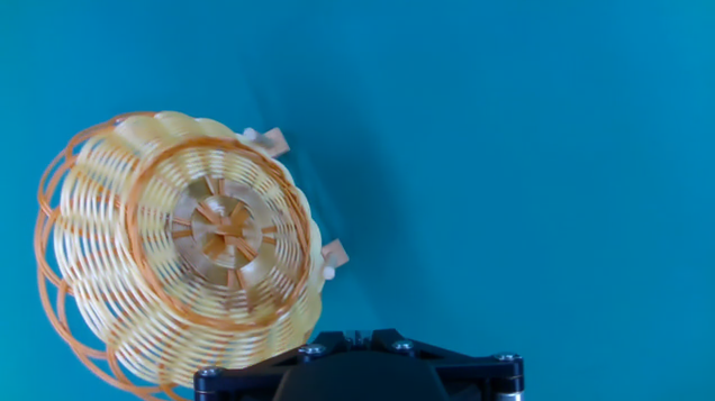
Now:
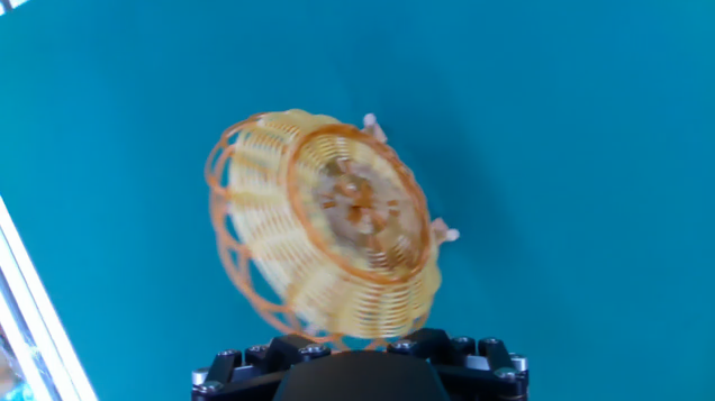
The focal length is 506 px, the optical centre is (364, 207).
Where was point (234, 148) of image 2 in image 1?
[75, 160]
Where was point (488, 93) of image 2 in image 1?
[408, 109]
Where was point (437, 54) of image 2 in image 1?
[358, 58]
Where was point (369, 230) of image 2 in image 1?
[230, 264]
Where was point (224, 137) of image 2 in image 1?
[71, 144]
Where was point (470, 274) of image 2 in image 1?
[367, 303]
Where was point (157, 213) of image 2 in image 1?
[31, 203]
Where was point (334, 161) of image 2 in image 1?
[203, 179]
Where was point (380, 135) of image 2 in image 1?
[283, 143]
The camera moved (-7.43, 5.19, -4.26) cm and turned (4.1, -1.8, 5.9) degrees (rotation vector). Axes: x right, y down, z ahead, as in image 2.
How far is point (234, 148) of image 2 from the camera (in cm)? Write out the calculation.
Same point in image 1: (75, 160)
Lens distortion: small
With the camera's turn undone = (75, 160) rotated by (-4.1, 1.8, -5.9) degrees = (95, 225)
Disparity in x = 95 - 234 = -139 px
Pixels from centre = 95 - 364 = -269 px
Depth = (focal length * move right - pixels from centre * move ahead) / disparity = (506 * (-7.43) - (-269) * (-4.26)) / (-139) = (-3759.58 - 1145.94) / (-139) = -4905.52 / (-139) = 35.3 cm
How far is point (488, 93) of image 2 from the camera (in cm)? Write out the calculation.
Same point in image 1: (408, 109)
Lens distortion: small
With the camera's turn undone = (408, 109) rotated by (-4.1, 1.8, -5.9) degrees = (415, 141)
Disparity in x = 415 - 488 = -73 px
Pixels from centre = 415 - 364 = 51 px
Depth = (focal length * move right - pixels from centre * move ahead) / disparity = (506 * (-7.43) - 51 * (-4.26)) / (-73) = (-3759.58 - (-217.26)) / (-73) = -3542.32 / (-73) = 48.5 cm
